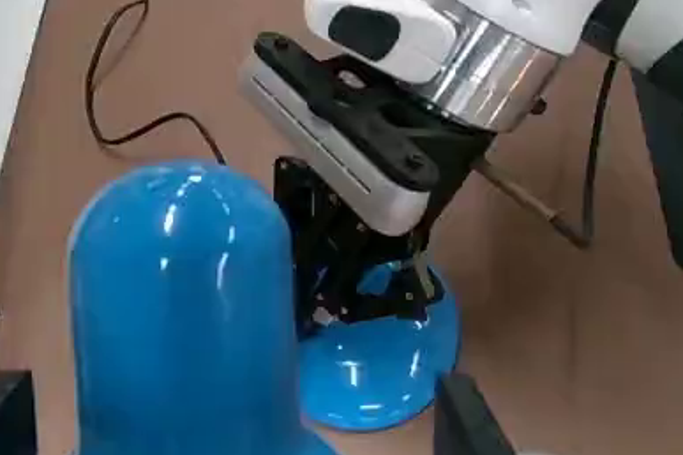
### lateral offset of the lampshade at 186,381 from the gripper fingers?
left 0.009 metres

